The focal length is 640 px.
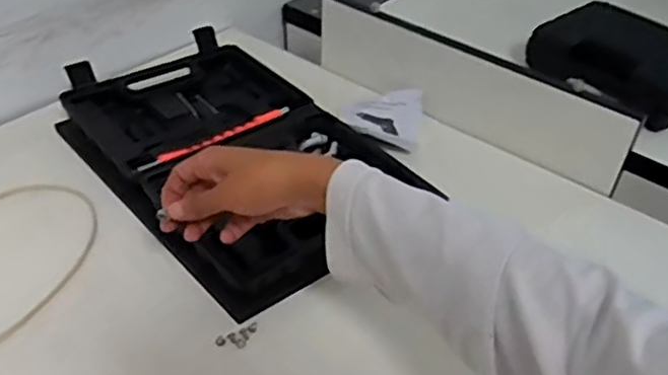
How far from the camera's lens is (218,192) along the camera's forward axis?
476 millimetres

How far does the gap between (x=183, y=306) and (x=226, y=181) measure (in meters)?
0.12

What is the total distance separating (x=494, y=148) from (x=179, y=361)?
0.42 m

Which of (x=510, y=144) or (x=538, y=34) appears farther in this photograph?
(x=538, y=34)

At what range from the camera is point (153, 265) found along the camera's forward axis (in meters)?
0.56

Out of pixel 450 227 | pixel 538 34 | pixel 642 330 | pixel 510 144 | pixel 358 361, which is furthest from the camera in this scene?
pixel 538 34

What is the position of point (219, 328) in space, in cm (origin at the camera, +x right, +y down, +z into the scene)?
(-8.9, 11.3, 50.4)

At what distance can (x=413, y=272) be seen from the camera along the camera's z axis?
396 mm

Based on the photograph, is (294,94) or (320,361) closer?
(320,361)

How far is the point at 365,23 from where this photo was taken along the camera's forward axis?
0.76m

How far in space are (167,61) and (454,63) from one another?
1.054 ft

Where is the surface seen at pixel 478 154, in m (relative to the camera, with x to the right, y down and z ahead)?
(0.172, -0.037, 0.741)

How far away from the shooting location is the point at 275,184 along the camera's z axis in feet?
1.52

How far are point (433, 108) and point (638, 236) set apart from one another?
0.883 feet

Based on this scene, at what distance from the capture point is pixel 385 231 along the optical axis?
411 millimetres

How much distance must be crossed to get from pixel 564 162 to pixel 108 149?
1.537ft

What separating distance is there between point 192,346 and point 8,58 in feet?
1.27

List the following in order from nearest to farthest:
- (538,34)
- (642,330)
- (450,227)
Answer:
(642,330) → (450,227) → (538,34)

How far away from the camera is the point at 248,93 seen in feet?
2.44

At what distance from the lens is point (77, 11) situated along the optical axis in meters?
0.81

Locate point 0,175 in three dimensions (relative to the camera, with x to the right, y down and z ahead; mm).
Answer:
(-328, -8, 674)

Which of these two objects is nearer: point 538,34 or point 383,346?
point 383,346

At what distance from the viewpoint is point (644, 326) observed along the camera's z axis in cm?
30.2
